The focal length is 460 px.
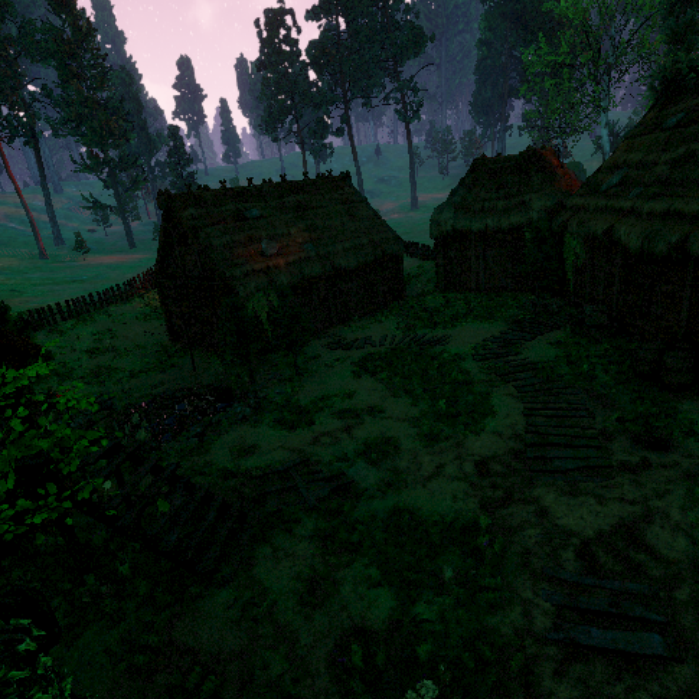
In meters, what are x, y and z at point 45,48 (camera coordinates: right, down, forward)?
(-40.45, -39.54, 63.31)

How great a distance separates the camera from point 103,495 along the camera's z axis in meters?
10.3

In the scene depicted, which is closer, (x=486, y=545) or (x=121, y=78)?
(x=486, y=545)

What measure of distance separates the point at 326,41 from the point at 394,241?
165ft

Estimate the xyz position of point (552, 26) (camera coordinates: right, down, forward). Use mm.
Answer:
(28368, -44858, 69614)

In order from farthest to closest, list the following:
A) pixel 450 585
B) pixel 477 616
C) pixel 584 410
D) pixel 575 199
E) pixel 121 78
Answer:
1. pixel 121 78
2. pixel 575 199
3. pixel 584 410
4. pixel 450 585
5. pixel 477 616

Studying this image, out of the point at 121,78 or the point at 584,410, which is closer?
the point at 584,410

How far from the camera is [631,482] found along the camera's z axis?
824cm

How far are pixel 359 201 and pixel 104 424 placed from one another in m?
19.8

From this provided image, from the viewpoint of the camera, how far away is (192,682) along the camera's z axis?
18.0 feet

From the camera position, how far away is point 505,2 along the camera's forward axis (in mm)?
73111

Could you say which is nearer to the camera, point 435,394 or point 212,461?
point 212,461

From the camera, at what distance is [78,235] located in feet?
193

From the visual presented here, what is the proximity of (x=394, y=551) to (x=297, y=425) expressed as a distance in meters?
6.30

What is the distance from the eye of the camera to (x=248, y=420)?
47.9 ft

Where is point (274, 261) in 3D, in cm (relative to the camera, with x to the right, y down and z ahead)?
(-370, -416, 2279)

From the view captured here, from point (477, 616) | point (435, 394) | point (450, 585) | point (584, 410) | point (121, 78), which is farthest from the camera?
point (121, 78)

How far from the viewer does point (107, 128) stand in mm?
63307

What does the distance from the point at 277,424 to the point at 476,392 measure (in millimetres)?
5824

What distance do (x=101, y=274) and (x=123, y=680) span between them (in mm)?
51769

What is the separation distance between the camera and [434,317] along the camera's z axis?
22.5 meters

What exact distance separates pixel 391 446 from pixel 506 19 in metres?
84.3

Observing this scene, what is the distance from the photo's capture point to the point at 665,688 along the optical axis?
4.90 meters
